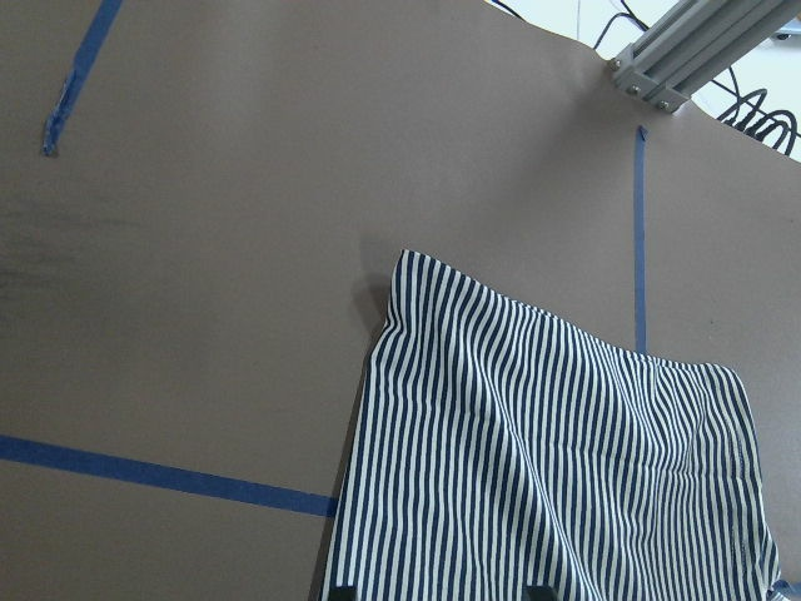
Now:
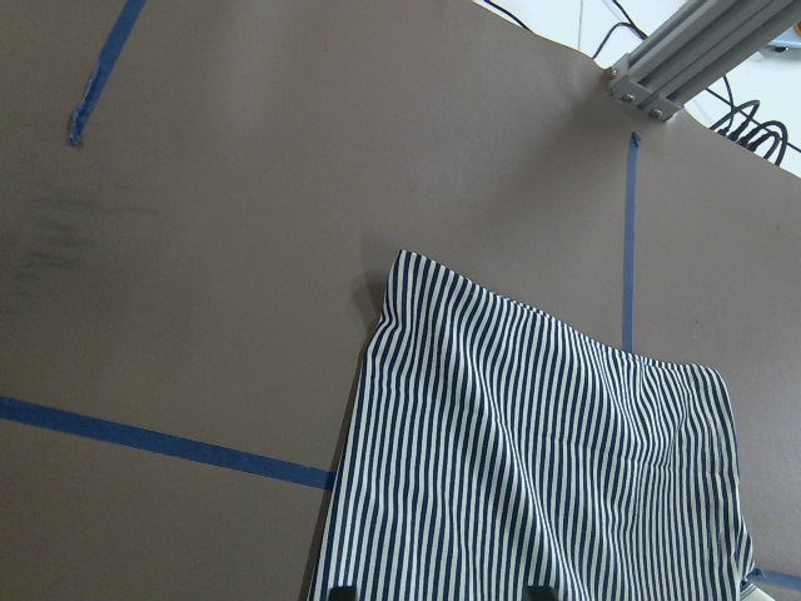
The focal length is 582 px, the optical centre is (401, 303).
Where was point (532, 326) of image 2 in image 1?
[541, 328]
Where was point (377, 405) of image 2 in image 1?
[382, 415]
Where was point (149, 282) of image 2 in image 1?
[135, 296]
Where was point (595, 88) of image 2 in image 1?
[598, 80]
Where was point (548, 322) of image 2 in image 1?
[557, 324]
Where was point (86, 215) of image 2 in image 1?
[67, 227]
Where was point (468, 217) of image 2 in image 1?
[470, 217]
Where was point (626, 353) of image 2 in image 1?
[638, 355]
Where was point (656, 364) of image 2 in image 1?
[669, 365]
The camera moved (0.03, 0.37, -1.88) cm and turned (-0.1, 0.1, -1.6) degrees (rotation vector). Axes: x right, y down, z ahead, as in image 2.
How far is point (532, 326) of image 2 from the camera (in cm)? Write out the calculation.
Match in image 1: (541, 328)
Lens distortion: small
Corrected for the turn = (541, 328) rotated by (0.1, -0.1, 1.6) degrees = (539, 331)
Shift in x = 539 - 532 = 7 px, too small to triangulate
Depth by eye: about 40.5 cm
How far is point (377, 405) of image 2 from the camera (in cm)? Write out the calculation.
Match in image 1: (382, 415)
Lens distortion: small
Corrected for the turn = (382, 415) rotated by (0.1, -0.1, 1.6) degrees = (378, 413)
Shift in y = 413 - 405 = 8 px, too small to triangulate
Depth by eye: about 34.9 cm
